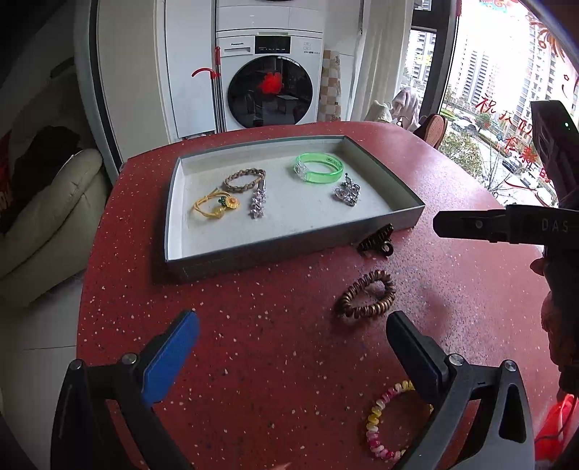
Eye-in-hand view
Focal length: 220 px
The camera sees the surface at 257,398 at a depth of 14 centimeters.
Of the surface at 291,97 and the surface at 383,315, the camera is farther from the surface at 291,97.
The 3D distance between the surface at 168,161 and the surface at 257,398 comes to 41 centimeters.
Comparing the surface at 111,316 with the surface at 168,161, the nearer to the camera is the surface at 111,316.
